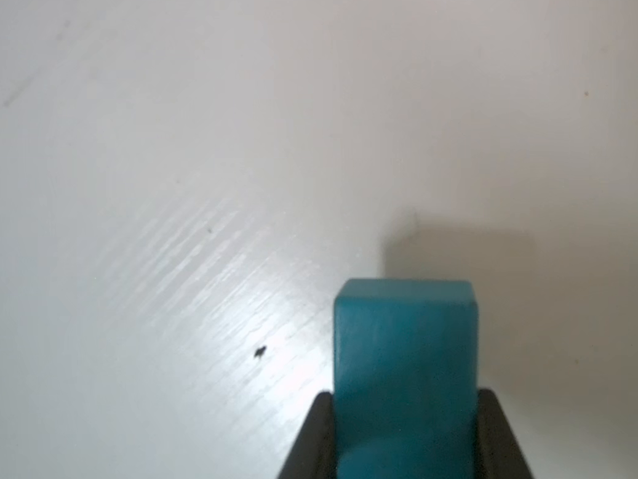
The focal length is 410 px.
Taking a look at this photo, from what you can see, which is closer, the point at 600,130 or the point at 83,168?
the point at 600,130

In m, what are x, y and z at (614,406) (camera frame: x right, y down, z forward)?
(0.073, 0.039, 0.096)

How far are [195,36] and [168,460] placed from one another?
0.103 metres

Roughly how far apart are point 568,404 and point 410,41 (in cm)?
9.2

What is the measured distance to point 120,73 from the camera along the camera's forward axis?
11.3 centimetres

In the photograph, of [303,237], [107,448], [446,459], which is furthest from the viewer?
[107,448]

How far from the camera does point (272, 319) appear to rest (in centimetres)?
11.3

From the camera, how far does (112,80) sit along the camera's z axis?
0.113 m

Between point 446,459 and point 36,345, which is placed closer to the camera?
point 446,459

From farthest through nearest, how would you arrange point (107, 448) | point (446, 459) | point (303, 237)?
point (107, 448) → point (303, 237) → point (446, 459)

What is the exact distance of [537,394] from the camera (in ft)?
0.329

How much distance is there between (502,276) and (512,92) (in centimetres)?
4.2

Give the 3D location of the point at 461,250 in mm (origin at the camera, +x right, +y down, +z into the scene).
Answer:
(36, 3, 99)

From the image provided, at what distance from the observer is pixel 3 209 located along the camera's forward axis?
0.415ft

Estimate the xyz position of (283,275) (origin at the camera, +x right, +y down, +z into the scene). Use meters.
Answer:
(-0.008, 0.008, 0.110)

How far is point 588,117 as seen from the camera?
86 mm

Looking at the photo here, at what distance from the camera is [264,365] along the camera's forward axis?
0.378 ft

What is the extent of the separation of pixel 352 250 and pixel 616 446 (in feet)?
0.262

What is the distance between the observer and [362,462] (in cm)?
8.6

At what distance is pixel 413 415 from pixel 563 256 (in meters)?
0.050

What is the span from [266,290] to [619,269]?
0.088 meters

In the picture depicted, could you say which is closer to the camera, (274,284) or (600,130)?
(600,130)

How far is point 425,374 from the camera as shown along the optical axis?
0.264 ft
